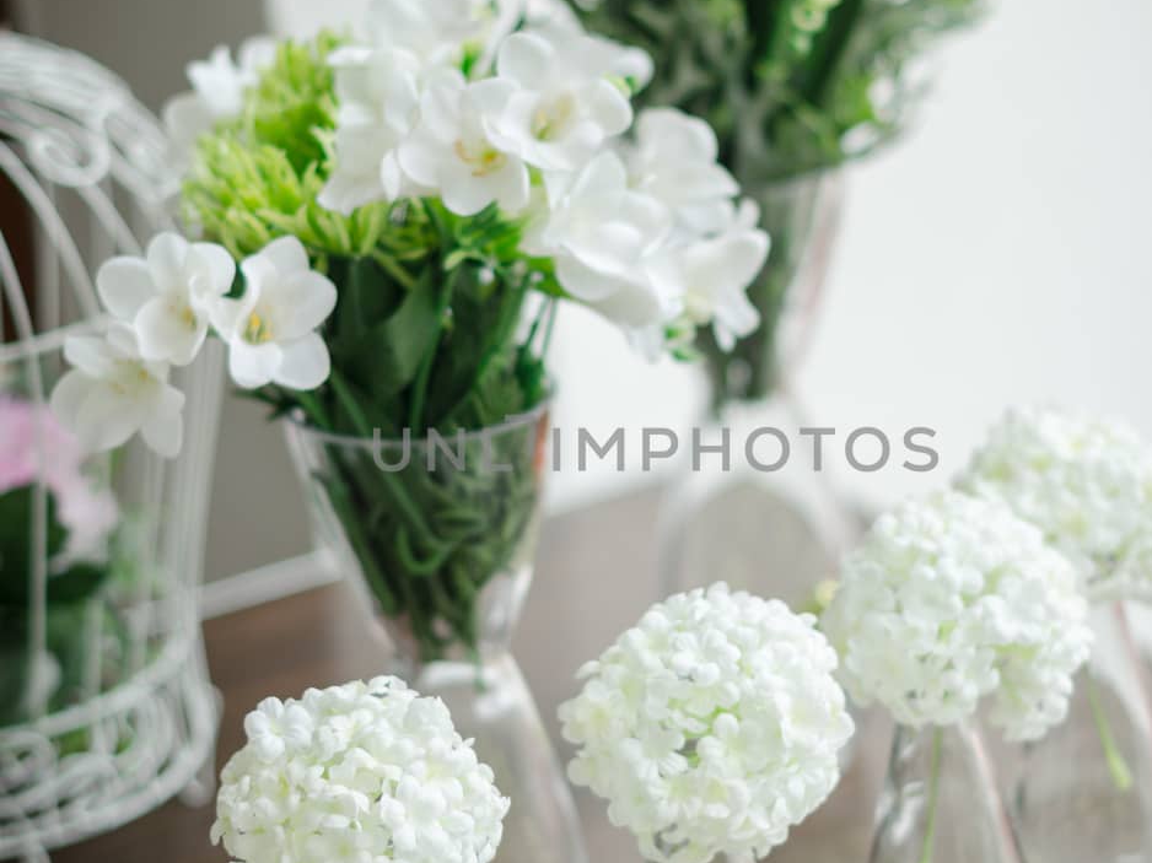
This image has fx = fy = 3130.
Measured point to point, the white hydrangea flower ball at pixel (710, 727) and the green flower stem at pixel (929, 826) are 4.7 in apart.
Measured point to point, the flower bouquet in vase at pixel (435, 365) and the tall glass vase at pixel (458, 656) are 3.8 in apart.
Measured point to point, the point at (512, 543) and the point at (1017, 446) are 6.2 in apart.
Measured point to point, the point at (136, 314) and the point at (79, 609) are 10.4 in apart.
